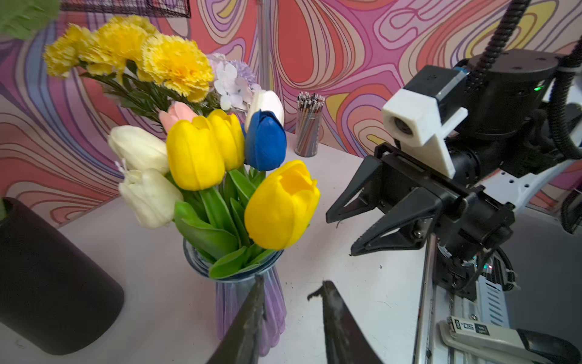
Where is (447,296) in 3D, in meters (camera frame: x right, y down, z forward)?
(0.291, 0.206, 0.380)

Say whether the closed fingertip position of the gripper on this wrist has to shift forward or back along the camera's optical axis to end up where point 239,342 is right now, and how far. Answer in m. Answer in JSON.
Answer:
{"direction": "back", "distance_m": 0.033}

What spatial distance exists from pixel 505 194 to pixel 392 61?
441 mm

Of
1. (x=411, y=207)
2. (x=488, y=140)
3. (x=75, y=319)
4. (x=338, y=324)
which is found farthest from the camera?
(x=75, y=319)

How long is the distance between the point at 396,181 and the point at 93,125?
0.643 metres

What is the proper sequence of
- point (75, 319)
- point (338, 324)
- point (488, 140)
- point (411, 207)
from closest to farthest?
point (338, 324) < point (411, 207) < point (488, 140) < point (75, 319)

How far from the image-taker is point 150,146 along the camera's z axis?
152 mm

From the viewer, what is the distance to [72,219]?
0.485 meters

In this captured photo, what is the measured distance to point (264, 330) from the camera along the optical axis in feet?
0.851

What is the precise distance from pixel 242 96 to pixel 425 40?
542mm

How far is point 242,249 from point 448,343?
14.81 inches

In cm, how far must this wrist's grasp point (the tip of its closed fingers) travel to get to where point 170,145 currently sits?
10.5

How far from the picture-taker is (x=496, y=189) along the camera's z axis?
358mm

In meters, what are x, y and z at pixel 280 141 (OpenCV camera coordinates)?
(-0.009, -0.026, 0.153)

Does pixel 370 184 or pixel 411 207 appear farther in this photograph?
pixel 370 184

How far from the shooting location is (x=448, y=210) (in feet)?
0.594

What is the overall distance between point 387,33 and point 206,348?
31.23 inches

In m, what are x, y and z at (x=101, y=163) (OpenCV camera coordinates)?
(-0.479, -0.035, 0.508)

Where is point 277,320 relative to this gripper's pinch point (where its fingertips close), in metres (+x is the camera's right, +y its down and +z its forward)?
(-0.020, 0.129, 0.179)

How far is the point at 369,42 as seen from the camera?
0.614 meters

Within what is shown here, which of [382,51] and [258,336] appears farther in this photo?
[382,51]

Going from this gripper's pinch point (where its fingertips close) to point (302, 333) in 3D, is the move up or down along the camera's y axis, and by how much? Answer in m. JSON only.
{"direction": "down", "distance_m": 0.180}

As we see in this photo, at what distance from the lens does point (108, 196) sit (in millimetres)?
540

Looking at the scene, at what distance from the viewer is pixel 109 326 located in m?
0.309

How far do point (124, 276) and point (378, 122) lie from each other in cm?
78.3

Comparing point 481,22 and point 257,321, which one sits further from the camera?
point 481,22

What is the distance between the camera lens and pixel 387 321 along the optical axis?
34.2cm
